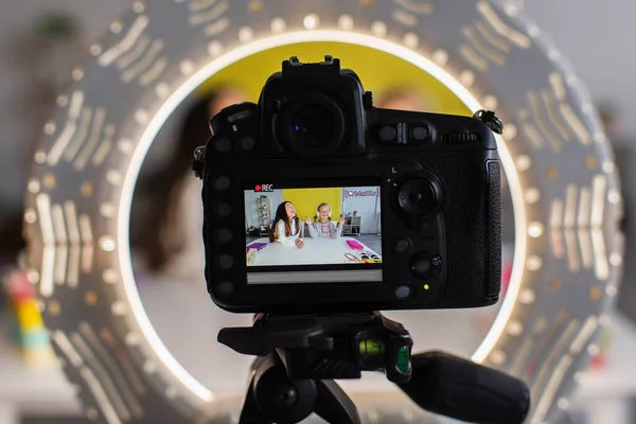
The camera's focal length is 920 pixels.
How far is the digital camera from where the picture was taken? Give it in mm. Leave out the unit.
457

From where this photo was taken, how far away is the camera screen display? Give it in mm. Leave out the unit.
466

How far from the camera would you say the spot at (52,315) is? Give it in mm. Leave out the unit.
557

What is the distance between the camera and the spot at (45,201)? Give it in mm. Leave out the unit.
551

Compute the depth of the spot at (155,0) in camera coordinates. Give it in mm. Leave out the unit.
546

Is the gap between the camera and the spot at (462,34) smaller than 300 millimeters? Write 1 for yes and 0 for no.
0

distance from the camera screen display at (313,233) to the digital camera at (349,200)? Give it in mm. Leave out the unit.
26

